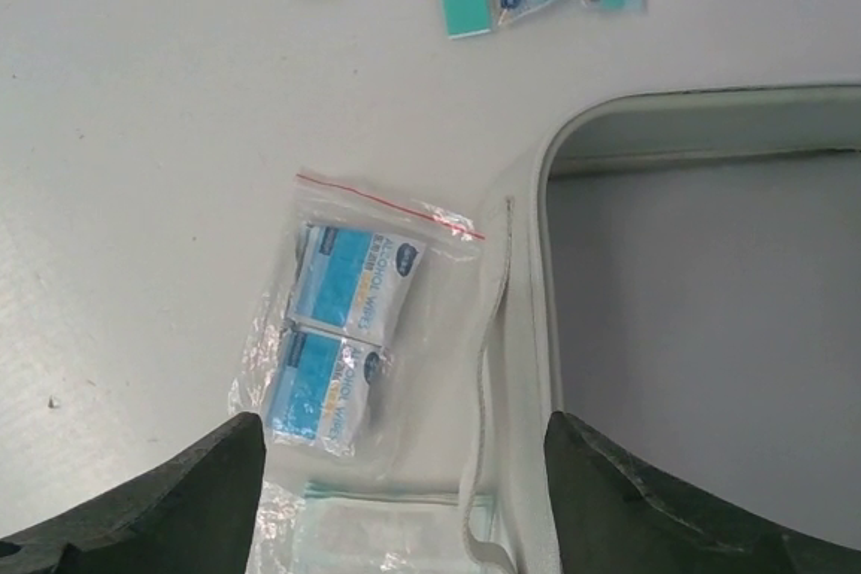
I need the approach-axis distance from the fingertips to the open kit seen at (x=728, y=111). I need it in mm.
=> The open kit seen at (x=728, y=111) is 140 mm ahead.
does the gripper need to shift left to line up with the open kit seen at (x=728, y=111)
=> No.
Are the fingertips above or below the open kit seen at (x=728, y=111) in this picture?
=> In the picture, the fingertips are below the open kit seen at (x=728, y=111).
